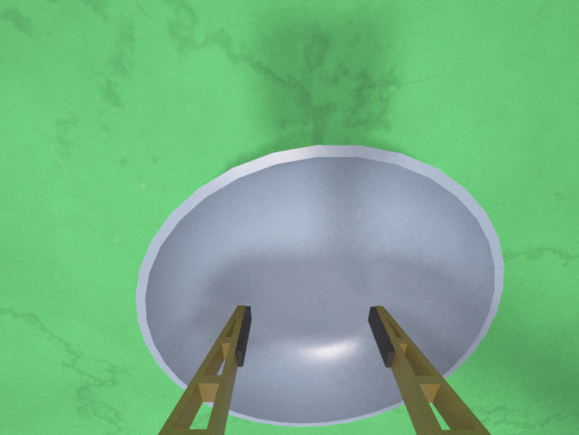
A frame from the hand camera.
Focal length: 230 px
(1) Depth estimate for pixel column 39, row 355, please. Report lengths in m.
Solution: 0.128 m
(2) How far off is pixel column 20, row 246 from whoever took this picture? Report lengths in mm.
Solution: 102 mm
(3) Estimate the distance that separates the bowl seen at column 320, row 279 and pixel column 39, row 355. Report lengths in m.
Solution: 0.161 m
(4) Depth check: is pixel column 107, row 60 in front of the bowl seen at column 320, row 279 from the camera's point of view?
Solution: yes
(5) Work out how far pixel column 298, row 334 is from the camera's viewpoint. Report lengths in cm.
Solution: 12.5 cm
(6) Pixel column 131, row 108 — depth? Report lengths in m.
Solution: 0.082 m
